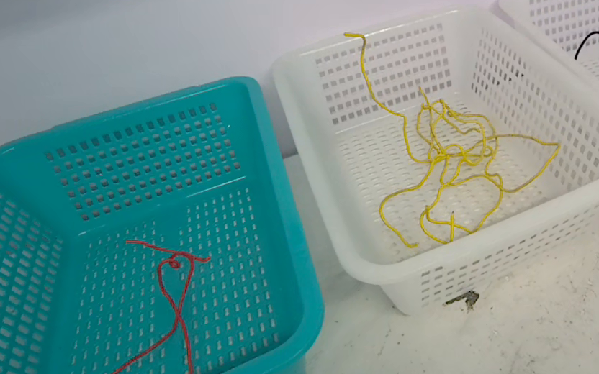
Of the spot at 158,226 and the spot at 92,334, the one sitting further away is the spot at 158,226.
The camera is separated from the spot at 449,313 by forty centimetres.
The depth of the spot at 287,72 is fifty-seven centimetres.
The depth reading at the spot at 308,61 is fifty-eight centimetres.
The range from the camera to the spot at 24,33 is fifty-four centimetres.
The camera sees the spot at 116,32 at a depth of fifty-five centimetres.
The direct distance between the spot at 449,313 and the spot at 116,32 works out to forty-one centimetres.
